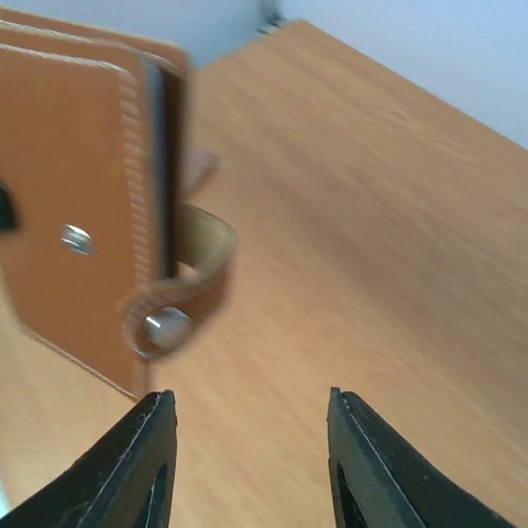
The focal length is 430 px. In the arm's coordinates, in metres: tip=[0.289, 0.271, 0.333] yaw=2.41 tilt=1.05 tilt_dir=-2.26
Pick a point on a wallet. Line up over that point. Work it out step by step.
Wallet: at (72, 110)
Where the gripper would land: (281, 514)
Offset right in the picture ≈ -0.037 m
Offset up in the picture ≈ 0.055 m
Picture right, in the arm's axes = (cos(yaw), sin(yaw)) = (cos(2.41), sin(2.41)) = (-0.744, 0.668)
Picture up, in the arm's axes = (-sin(yaw), cos(yaw)) = (-0.668, -0.744)
Move = offset right × picture right + offset up × picture up = -0.037 × (-0.744, 0.668) + 0.055 × (-0.668, -0.744) = (-0.009, -0.066) m
Target = tip + move = (0.289, 0.271) + (-0.009, -0.066) = (0.280, 0.205) m
Distance to move = √((-0.009)² + (-0.066)²) = 0.067 m
Lined up before the move (within 0.02 m)? 0.067 ≥ 0.02, so no
